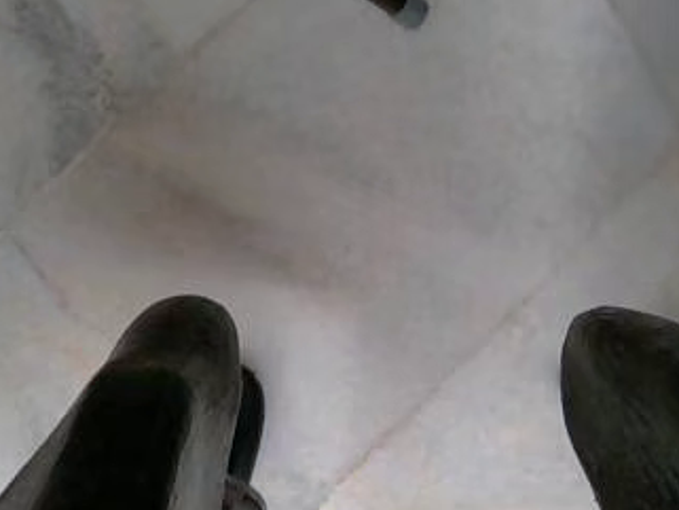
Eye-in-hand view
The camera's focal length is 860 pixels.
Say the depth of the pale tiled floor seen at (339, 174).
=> 662 mm
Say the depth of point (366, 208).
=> 661 mm
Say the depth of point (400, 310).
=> 660 mm
